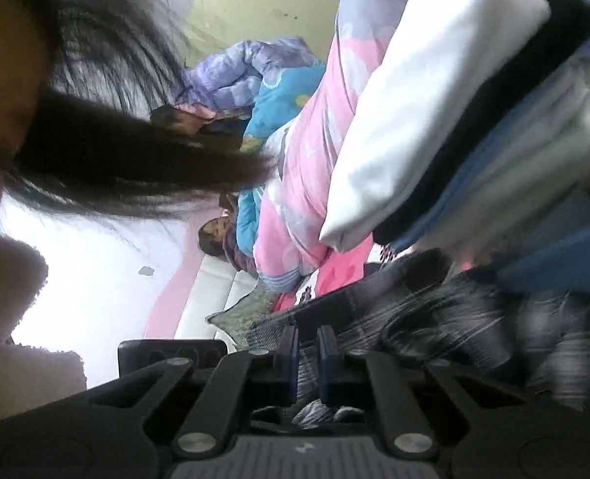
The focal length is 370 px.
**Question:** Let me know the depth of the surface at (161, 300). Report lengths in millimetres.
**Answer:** Roughly 1874 mm.

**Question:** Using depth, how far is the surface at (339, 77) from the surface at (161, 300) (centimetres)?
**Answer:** Roughly 154.5 cm.

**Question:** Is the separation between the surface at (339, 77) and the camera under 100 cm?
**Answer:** Yes.

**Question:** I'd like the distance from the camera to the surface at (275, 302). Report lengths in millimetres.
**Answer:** Roughly 1586 mm.

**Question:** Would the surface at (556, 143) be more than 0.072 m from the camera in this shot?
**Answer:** Yes.

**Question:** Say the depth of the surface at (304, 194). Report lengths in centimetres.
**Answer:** Roughly 93.7 cm.

